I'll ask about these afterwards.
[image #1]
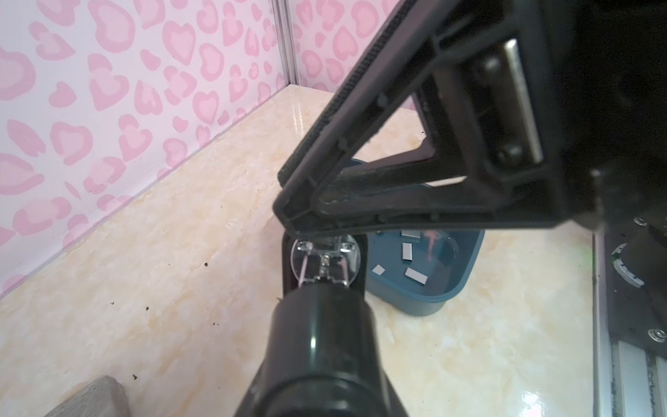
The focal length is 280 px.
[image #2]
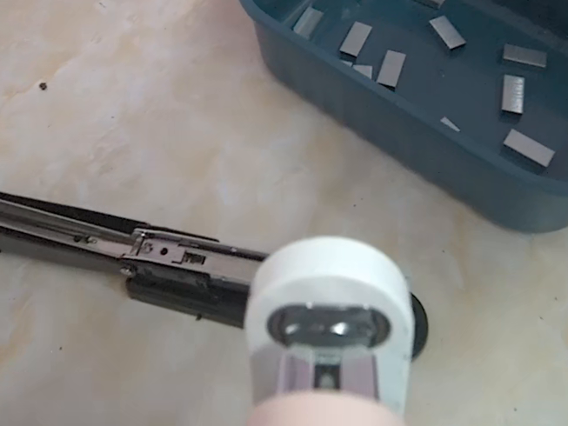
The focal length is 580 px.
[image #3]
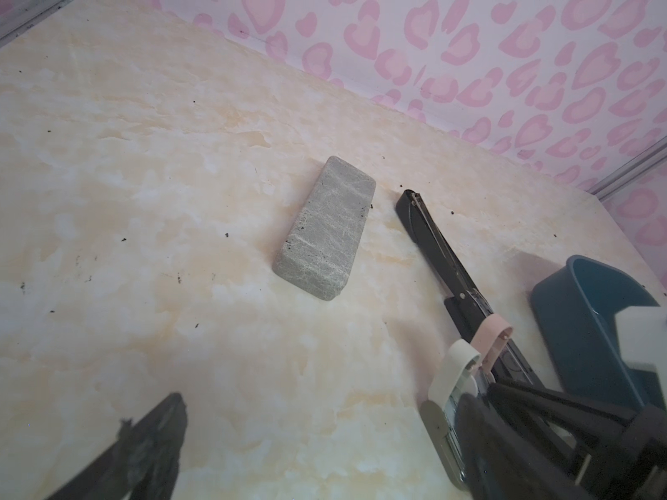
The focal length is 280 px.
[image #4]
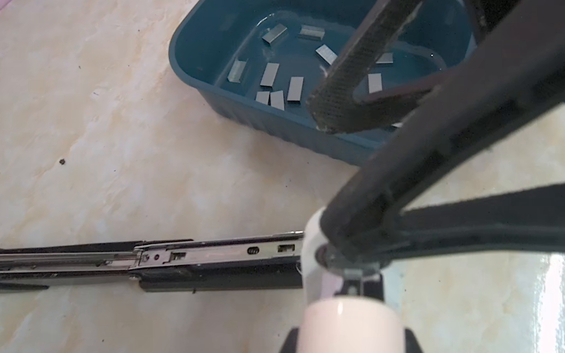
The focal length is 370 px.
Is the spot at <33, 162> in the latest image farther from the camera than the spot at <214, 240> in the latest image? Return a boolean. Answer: true
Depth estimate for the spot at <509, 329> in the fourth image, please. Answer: roughly 23 centimetres
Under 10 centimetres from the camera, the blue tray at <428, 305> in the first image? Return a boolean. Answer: false
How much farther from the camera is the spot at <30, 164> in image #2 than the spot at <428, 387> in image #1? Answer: 5 centimetres
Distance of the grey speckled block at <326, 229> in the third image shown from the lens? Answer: roughly 27 centimetres
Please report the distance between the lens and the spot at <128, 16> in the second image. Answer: roughly 41 centimetres
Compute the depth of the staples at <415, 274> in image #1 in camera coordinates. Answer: roughly 38 centimetres
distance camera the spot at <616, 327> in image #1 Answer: roughly 33 centimetres
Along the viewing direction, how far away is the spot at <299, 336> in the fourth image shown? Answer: roughly 8 centimetres
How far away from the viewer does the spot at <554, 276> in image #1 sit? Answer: roughly 38 centimetres
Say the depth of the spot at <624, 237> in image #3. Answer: roughly 67 centimetres
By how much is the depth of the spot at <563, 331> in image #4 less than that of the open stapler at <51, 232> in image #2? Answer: 8 centimetres
